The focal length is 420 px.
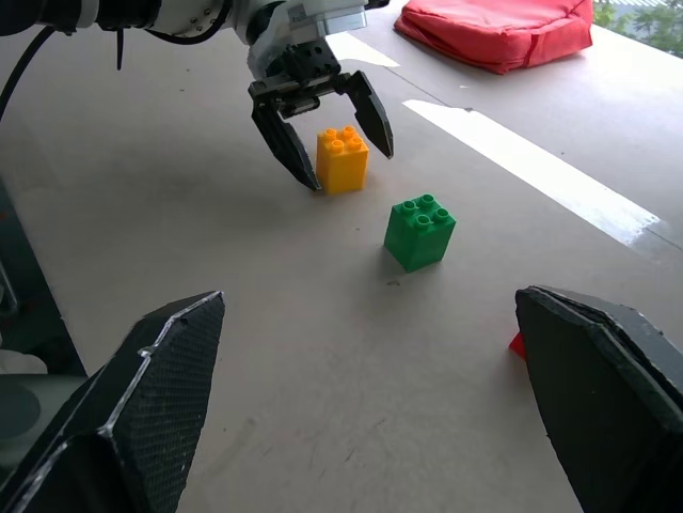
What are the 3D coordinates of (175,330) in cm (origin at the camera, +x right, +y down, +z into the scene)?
(-2.9, 1.3, 7.5)

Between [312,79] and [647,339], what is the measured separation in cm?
27.1

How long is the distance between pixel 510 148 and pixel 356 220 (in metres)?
0.179

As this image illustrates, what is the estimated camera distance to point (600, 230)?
0.317 meters

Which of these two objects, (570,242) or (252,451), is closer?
(252,451)

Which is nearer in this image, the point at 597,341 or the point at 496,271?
the point at 597,341

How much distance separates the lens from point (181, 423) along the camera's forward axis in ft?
0.249

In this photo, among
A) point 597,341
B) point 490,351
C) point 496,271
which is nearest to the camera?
point 597,341

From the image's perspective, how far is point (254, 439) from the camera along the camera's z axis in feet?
0.665

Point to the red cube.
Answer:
(515, 344)

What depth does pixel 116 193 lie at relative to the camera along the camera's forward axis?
306 mm

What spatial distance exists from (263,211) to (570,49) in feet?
1.491

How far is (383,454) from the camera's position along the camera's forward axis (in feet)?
0.667

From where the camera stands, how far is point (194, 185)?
1.037 ft

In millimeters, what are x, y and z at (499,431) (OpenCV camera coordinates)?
(86, 89, 214)

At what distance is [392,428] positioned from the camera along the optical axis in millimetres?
212

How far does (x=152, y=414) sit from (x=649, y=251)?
358 mm

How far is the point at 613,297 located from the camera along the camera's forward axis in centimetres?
27.6
